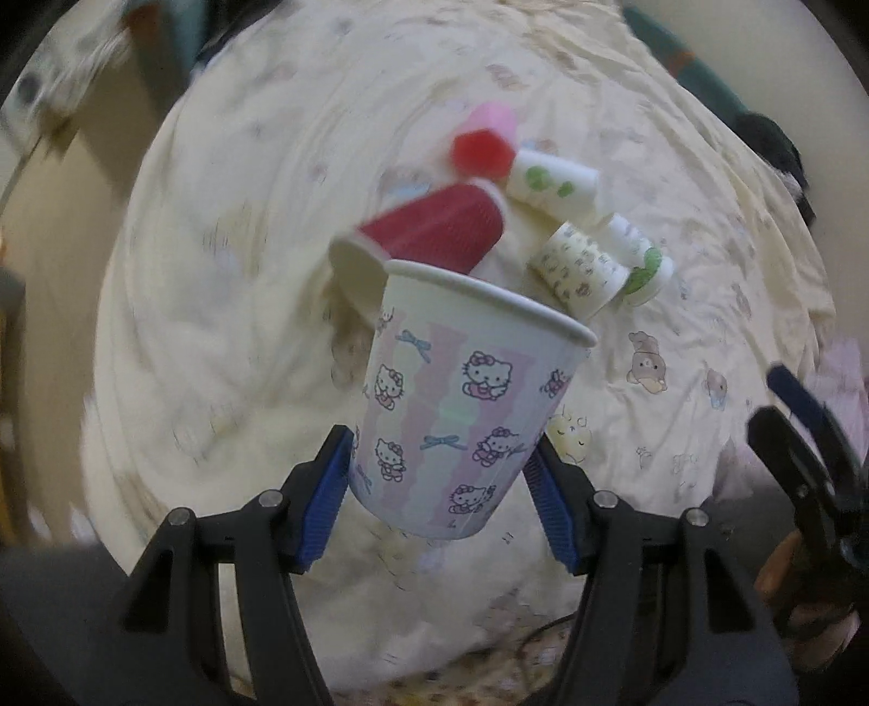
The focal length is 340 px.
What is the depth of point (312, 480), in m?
0.082
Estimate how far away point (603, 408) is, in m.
0.272
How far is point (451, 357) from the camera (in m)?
0.076
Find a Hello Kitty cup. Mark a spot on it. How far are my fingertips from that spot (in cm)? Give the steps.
Where the fingertips would meet: at (436, 436), depth ≈ 13.1 cm
Hello Kitty cup: at (472, 366), depth ≈ 7.6 cm
Forward = object depth − fingertip depth = 7.6 − 13.1 = -5.5 cm
Right of the fingertips ≈ 0.8 cm
Down from the fingertips ≈ -3.1 cm
Distance = √(forward² + right² + down²) = √((-5.5)² + 0.8² + (-3.1)²) = 6.4 cm
